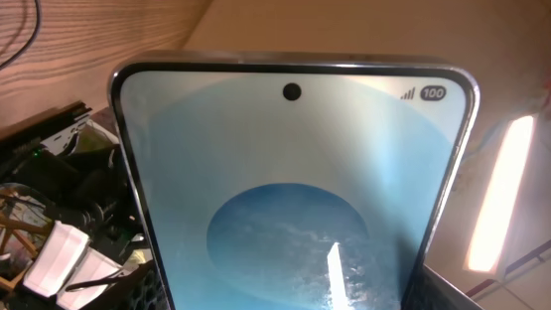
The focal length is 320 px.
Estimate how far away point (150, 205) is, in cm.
7.3
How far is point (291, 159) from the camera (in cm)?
6.6
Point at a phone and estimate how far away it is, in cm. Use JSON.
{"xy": [293, 148], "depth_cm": 6.5}
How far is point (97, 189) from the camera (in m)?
0.442
